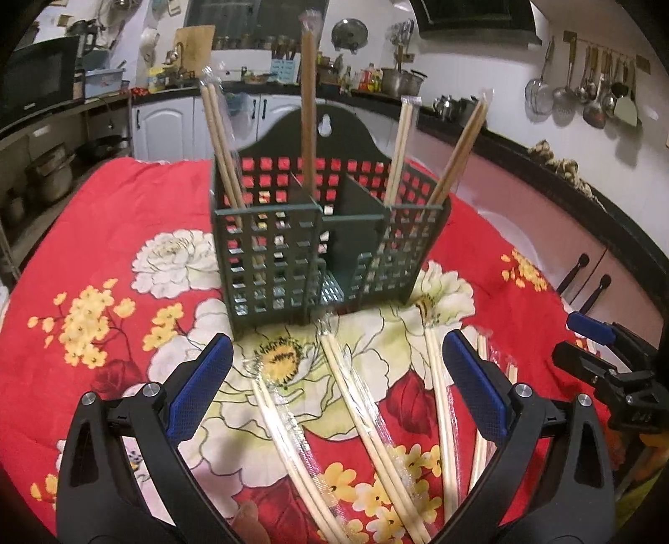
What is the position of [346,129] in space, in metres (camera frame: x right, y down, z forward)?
(0.010, -0.112, 0.191)

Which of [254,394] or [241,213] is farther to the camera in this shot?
[254,394]

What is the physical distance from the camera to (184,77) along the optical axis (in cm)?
126.2

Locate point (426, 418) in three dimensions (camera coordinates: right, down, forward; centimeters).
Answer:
(6.7, 11.0, 15.5)

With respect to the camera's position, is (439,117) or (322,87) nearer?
(439,117)

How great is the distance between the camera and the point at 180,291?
0.20m

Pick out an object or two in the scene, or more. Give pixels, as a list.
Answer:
- dark green slotted utensil caddy [330,234]

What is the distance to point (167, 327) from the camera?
0.17m

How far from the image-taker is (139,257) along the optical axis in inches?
8.59

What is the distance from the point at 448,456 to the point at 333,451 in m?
0.08

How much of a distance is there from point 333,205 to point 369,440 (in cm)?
19.3

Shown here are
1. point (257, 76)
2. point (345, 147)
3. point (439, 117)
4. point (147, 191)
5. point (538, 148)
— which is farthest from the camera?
point (257, 76)

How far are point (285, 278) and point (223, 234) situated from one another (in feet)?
0.19

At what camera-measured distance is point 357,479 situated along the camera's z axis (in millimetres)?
116

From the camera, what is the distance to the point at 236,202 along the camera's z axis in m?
0.17

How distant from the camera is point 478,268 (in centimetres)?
30.5

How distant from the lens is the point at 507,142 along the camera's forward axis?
84.6cm

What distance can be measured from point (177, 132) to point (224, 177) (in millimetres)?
1546
